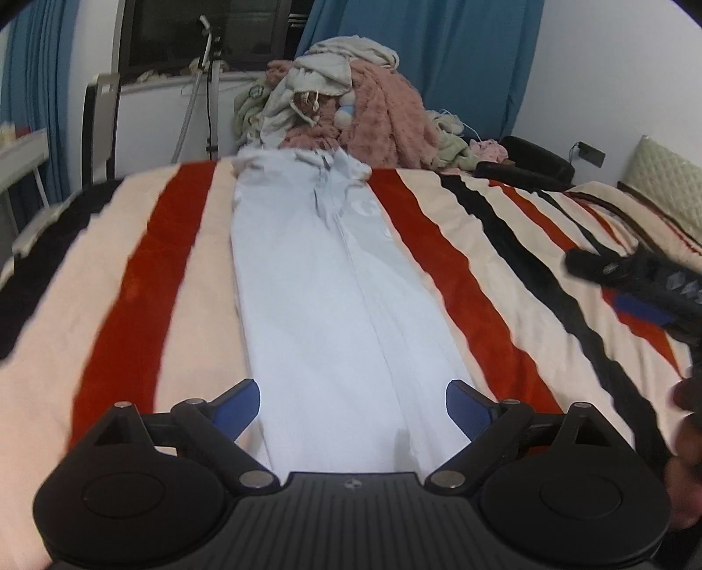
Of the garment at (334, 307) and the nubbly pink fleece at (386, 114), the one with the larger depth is the nubbly pink fleece.
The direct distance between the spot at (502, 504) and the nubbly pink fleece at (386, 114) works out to 1.292 meters.
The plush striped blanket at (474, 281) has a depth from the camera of 0.479 meters.
